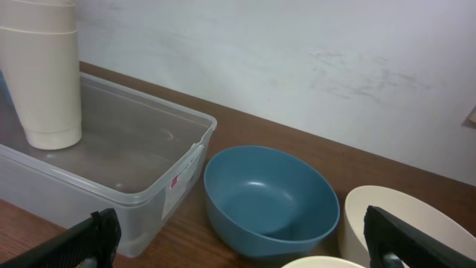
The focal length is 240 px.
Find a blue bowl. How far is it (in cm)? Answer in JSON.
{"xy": [273, 211], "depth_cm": 34.7}
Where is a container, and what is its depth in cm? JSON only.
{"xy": [128, 170], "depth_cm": 35.7}
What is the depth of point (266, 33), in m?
0.555
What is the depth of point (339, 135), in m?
0.612
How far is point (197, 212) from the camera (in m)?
0.318
